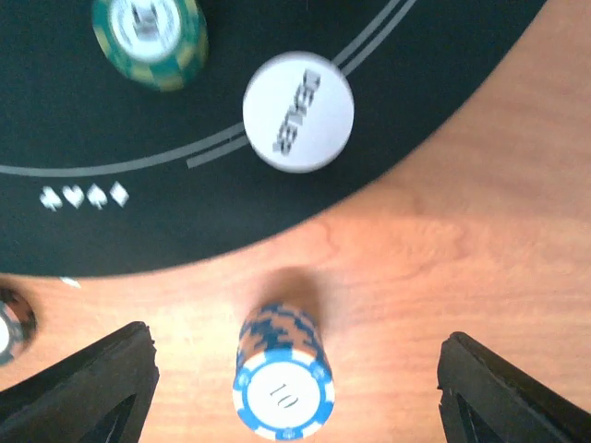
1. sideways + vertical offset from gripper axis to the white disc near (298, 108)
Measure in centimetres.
The in-plane displacement from the gripper axis to the white disc near (298, 108) amounts to 0.1 centimeters to the left and 4.8 centimeters up.
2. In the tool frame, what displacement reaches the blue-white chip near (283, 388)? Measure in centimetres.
It's 0.6 centimeters to the left, 4.6 centimeters down and 2.6 centimeters forward in the gripper's frame.
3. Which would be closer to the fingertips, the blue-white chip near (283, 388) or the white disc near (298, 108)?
Nearer: the blue-white chip
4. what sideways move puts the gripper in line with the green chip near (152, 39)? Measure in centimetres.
Roughly 5.6 centimeters to the left.
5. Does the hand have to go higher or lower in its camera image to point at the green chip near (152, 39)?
Nudge it up.
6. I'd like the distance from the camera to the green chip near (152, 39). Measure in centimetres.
Looks like 13.4 centimeters.
